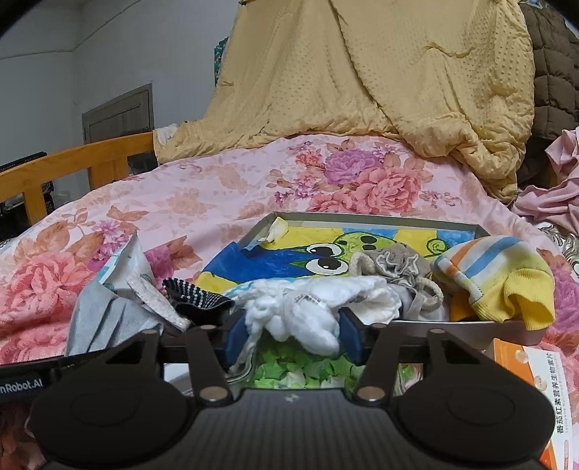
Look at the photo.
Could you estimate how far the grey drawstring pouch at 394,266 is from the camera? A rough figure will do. The grey drawstring pouch at 394,266 lies at roughly 8 inches from the camera.
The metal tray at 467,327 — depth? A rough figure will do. The camera is separated from the metal tray at 467,327 by 7 inches.
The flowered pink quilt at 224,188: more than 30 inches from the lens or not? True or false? false
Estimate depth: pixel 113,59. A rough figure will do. Pixel 113,59 has a depth from the camera of 47 inches.
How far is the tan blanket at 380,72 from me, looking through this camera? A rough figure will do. From where the picture was taken, the tan blanket at 380,72 is about 27 inches away.
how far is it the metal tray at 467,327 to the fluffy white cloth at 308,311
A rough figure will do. The estimated distance from the fluffy white cloth at 308,311 to the metal tray at 467,327 is 6 inches.
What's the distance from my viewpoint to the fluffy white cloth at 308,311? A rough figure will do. The fluffy white cloth at 308,311 has a depth from the camera of 5 inches.
